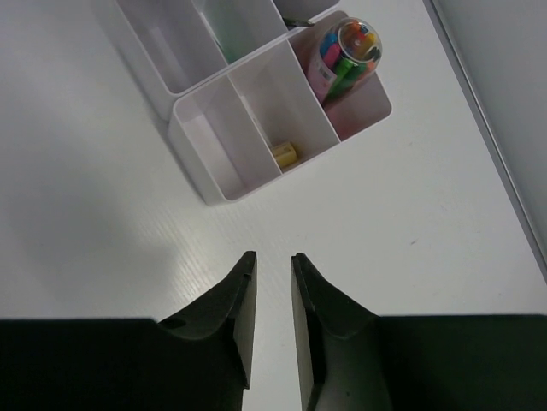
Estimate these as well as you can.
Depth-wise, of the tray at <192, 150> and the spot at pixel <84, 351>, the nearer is the spot at pixel <84, 351>.
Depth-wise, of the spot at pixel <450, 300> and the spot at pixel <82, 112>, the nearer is the spot at pixel <82, 112>.
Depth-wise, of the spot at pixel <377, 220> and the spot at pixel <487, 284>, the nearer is the spot at pixel <377, 220>.
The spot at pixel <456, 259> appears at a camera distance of 47.8 centimeters.
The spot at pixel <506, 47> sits 50.3 centimeters from the camera.
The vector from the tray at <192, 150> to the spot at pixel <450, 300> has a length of 40.6 centimeters.
